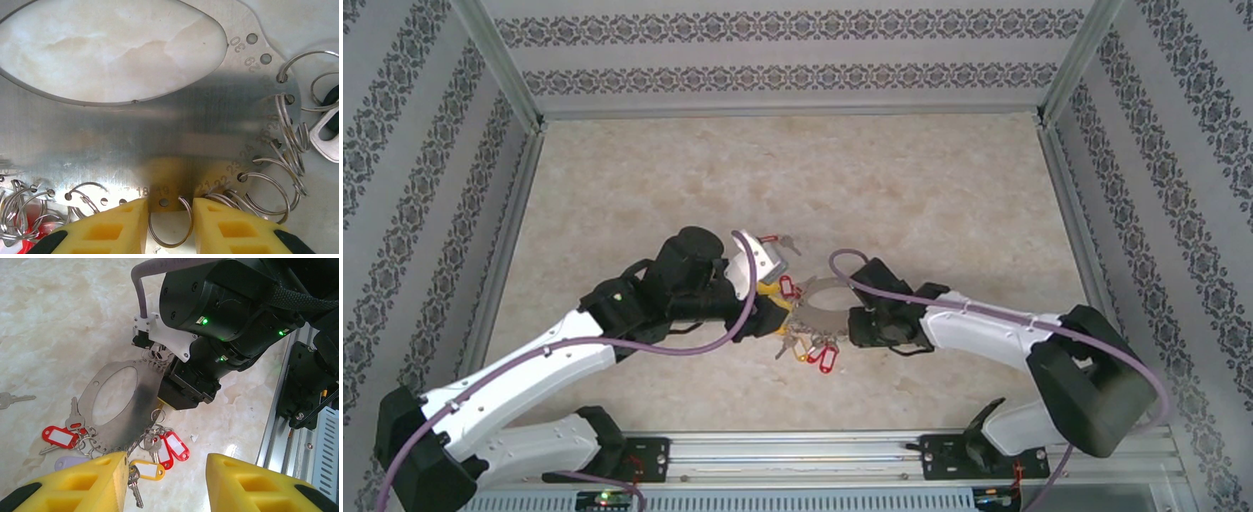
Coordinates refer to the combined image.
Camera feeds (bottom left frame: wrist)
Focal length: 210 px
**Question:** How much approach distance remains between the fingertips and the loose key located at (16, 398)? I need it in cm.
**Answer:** 18.9 cm.

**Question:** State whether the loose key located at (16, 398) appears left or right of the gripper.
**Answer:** Left.

